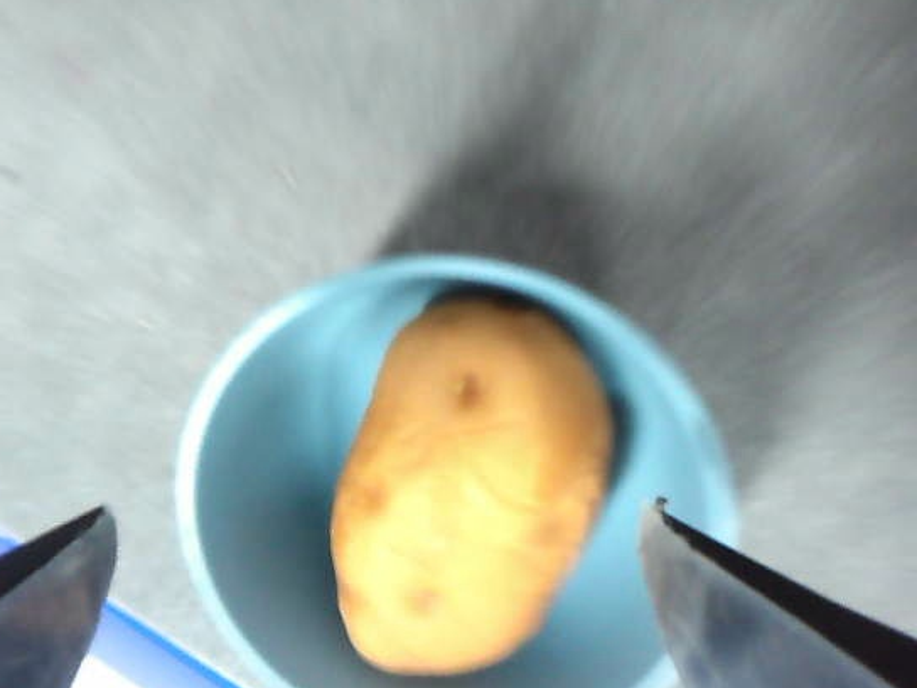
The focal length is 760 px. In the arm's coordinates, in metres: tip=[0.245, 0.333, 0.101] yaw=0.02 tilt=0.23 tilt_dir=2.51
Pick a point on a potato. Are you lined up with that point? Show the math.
Potato: pixel (472, 486)
Going straight down, the gripper lands at: (415, 468)
Offset right in the picture ≈ 0.013 m
Offset up in the picture ≈ -0.003 m
Picture right, in the arm's axes = (cos(yaw), sin(yaw)) = (cos(0.02), sin(0.02)) = (1.000, 0.020)
Picture up, in the arm's axes = (-sin(yaw), cos(yaw)) = (-0.020, 1.000)
Move = offset right · picture right + offset up · picture up = 0.013 · (1.000, 0.020) + (-0.003) · (-0.020, 1.000) = (0.013, -0.003) m
Target = tip + move = (0.245, 0.333) + (0.013, -0.003) = (0.258, 0.330) m
Length of the move = √(0.013² + (-0.003)²) = 0.013 m
Lined up (within 0.02 m)? 0.013 < 0.02, so yes
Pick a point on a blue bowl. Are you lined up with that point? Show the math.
Blue bowl: pixel (278, 407)
Going straight down, the gripper lands at: (415, 468)
Offset right in the picture ≈ -0.038 m
Offset up in the picture ≈ 0.005 m
Picture right, in the arm's axes = (cos(yaw), sin(yaw)) = (cos(0.02), sin(0.02)) = (1.000, 0.020)
Picture up, in the arm's axes = (-sin(yaw), cos(yaw)) = (-0.020, 1.000)
Move = offset right · picture right + offset up · picture up = -0.038 · (1.000, 0.020) + 0.005 · (-0.020, 1.000) = (-0.038, 0.004) m
Target = tip + move = (0.245, 0.333) + (-0.038, 0.004) = (0.207, 0.337) m
Length of the move = √((-0.038)² + 0.004²) = 0.038 m
Lined up (within 0.02 m)? 0.038 ≥ 0.02, so no
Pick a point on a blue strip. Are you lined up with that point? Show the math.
Blue strip: pixel (147, 658)
Going straight down, the gripper lands at: (415, 468)
Offset right in the picture ≈ -0.105 m
Offset up in the picture ≈ -0.105 m
Picture right, in the arm's axes = (cos(yaw), sin(yaw)) = (cos(0.02), sin(0.02)) = (1.000, 0.020)
Picture up, in the arm's axes = (-sin(yaw), cos(yaw)) = (-0.020, 1.000)
Move = offset right · picture right + offset up · picture up = -0.105 · (1.000, 0.020) + (-0.105) · (-0.020, 1.000) = (-0.103, -0.107) m
Target = tip + move = (0.245, 0.333) + (-0.103, -0.107) = (0.142, 0.226) m
Length of the move = √((-0.103)² + (-0.107)²) = 0.149 m
Lined up (within 0.02 m)? 0.149 ≥ 0.02, so no
